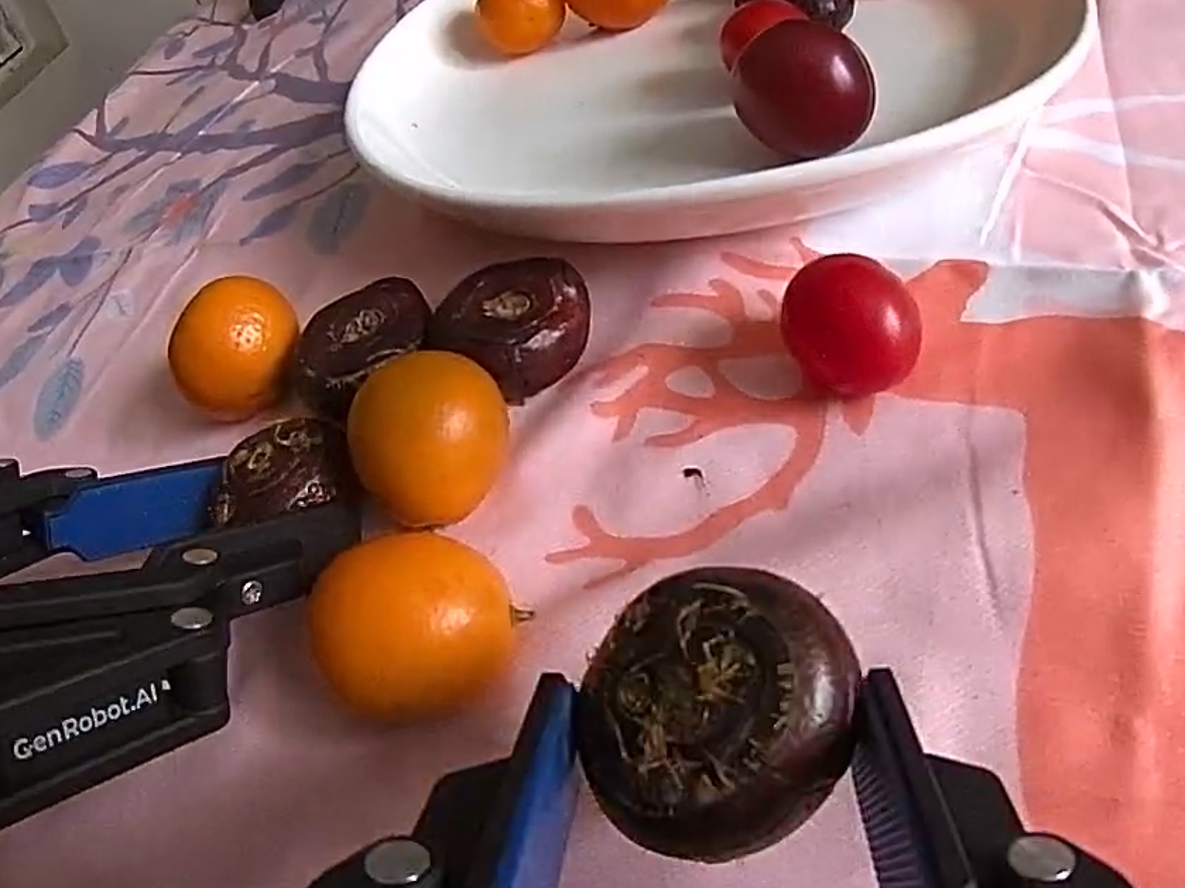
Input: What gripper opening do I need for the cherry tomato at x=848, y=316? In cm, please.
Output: Looks like 2.8 cm.
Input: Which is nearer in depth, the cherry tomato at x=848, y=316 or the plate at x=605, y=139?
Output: It looks like the cherry tomato is nearer.
